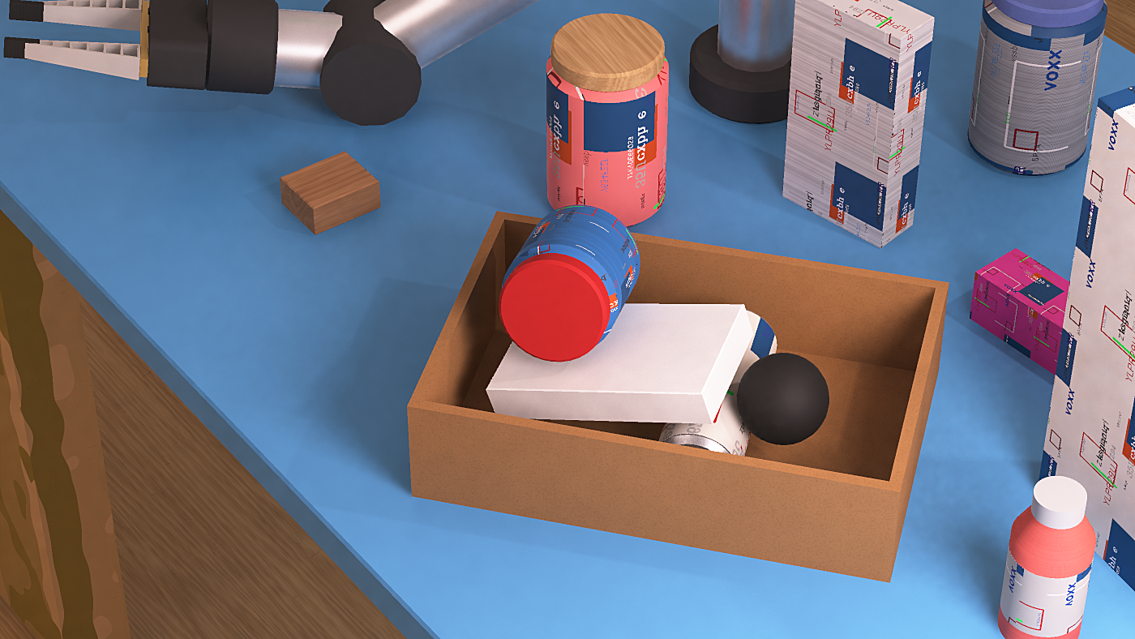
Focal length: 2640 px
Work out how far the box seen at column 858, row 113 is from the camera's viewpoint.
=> 178 centimetres
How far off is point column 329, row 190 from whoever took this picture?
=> 185 centimetres
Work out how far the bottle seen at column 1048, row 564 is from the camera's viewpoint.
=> 150 centimetres
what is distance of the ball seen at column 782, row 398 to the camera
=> 160 centimetres
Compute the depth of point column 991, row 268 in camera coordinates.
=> 175 centimetres
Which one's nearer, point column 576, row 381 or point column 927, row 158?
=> Point column 576, row 381
